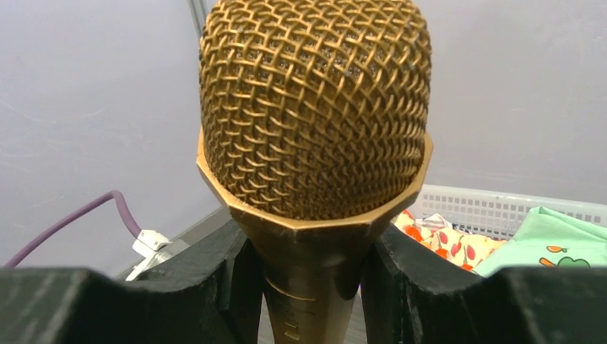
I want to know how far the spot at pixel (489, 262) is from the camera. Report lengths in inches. Approximately 19.6 inches.
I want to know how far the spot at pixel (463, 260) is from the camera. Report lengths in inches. 20.8 inches, roughly.
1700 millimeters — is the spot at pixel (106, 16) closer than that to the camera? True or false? True
